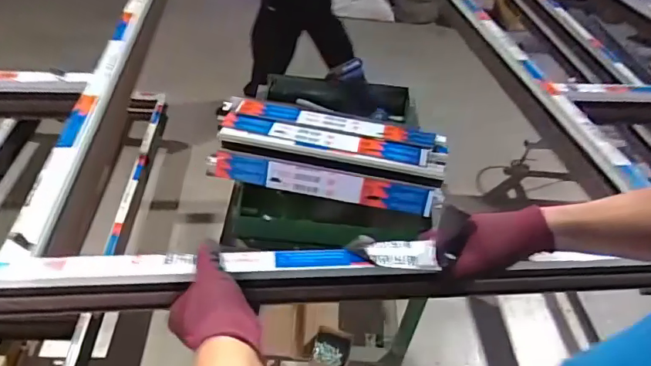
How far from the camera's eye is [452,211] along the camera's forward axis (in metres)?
0.579

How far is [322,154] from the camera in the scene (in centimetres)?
122.4

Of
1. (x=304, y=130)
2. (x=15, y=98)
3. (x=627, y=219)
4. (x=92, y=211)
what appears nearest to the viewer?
(x=627, y=219)

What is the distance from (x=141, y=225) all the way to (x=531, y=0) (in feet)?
6.438

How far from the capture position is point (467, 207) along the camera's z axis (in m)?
2.407

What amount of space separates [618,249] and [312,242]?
0.690 metres

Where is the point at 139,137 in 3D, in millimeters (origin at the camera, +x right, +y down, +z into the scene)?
(-886, -219, 2367)

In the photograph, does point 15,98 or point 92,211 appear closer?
point 15,98

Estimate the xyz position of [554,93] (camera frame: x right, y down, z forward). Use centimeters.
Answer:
(46.7, -18.1, 100.9)

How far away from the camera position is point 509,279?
0.640m

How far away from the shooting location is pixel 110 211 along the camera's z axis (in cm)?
237.2

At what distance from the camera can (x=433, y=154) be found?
124.1 cm

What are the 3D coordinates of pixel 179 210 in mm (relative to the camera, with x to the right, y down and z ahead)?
(-611, 114, 2072)

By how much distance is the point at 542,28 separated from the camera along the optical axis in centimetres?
224.2

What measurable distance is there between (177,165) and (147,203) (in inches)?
9.51

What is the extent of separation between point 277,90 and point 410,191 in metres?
0.611

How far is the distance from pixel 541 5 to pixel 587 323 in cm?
136.8

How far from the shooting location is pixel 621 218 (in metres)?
0.548

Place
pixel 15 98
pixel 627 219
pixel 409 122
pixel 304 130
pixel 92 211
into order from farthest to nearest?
pixel 92 211 > pixel 409 122 > pixel 304 130 > pixel 15 98 > pixel 627 219

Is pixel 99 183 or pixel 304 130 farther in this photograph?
pixel 99 183

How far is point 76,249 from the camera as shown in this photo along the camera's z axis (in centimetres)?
224.9

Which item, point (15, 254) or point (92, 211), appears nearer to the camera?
point (15, 254)

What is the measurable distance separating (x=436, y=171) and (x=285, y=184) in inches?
14.94
